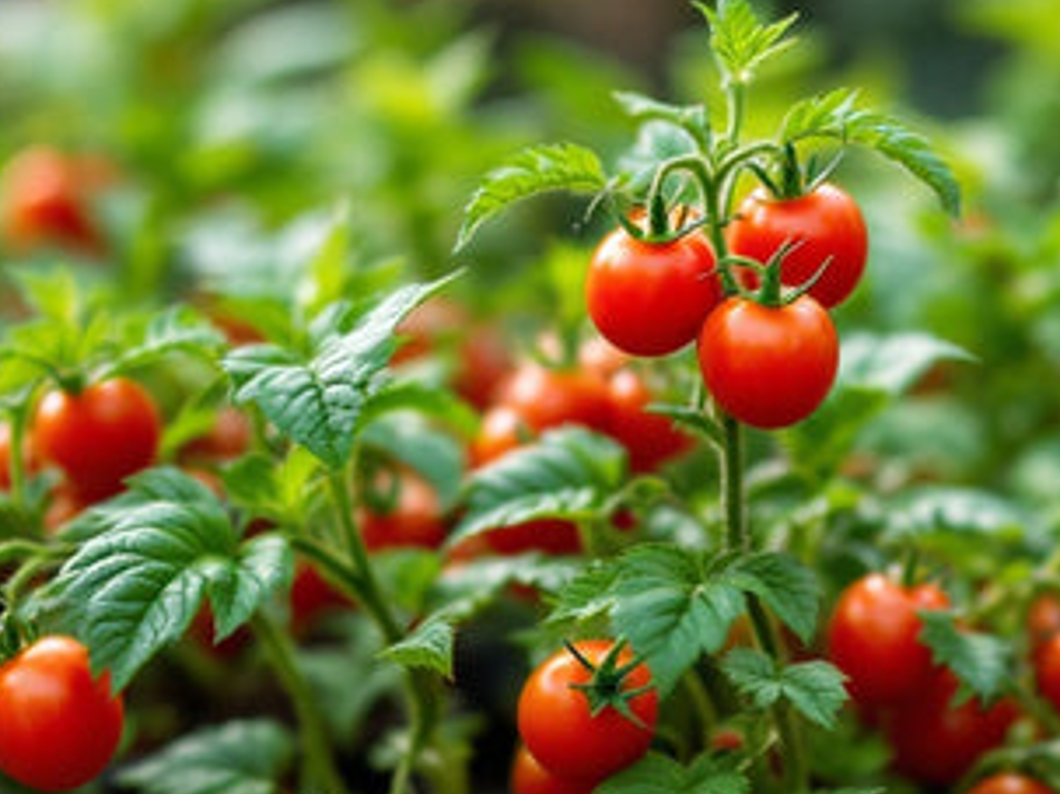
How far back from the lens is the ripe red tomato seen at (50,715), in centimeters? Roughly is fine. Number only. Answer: 64
